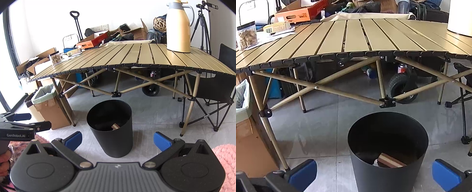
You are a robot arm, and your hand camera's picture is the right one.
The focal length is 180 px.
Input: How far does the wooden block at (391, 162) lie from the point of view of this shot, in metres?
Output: 0.552 m
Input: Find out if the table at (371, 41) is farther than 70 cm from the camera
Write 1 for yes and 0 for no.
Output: 0
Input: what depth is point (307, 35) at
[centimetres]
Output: 58.3 cm
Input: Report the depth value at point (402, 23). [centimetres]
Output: 70.9 cm
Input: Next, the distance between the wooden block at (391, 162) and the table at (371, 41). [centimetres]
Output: 37.6 cm
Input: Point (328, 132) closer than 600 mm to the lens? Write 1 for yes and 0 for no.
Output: 0
